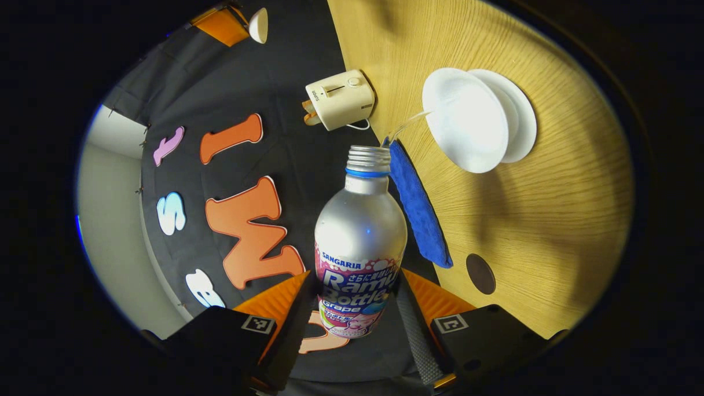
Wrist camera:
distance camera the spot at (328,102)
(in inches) Its depth is about 14.8 in.
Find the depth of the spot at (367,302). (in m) It's roughly 0.109 m from the lens.
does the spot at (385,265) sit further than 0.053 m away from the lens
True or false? True.
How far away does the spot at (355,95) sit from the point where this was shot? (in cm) 37.7 cm or so.
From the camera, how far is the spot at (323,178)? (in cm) Its depth is about 56.7 cm.
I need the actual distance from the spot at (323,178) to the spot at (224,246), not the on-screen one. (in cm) I'd say 43.6 cm.
